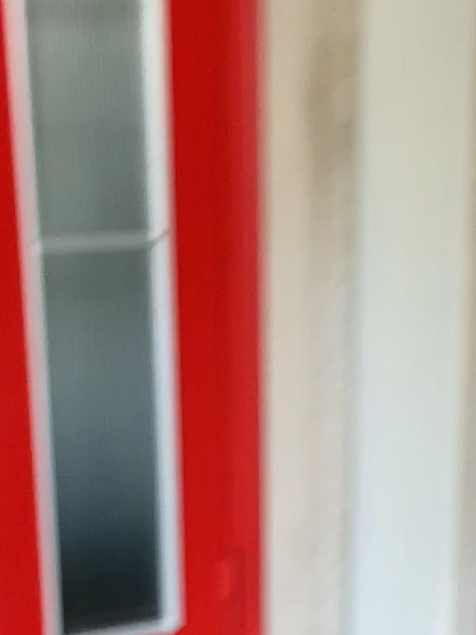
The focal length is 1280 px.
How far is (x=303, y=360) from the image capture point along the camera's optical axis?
2.62 m

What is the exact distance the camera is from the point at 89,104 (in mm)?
2635

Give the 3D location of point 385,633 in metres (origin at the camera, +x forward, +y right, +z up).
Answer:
(2.78, 0.33, -0.70)

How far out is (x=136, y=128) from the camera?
8.64 ft

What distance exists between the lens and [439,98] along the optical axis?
2.60m

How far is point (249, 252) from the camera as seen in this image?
2723 mm

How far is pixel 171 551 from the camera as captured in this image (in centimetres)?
279

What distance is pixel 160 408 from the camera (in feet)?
8.93

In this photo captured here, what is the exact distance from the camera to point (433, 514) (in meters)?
2.78

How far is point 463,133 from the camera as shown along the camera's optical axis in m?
2.61

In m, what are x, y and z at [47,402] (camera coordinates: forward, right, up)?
(2.61, -0.39, -0.17)
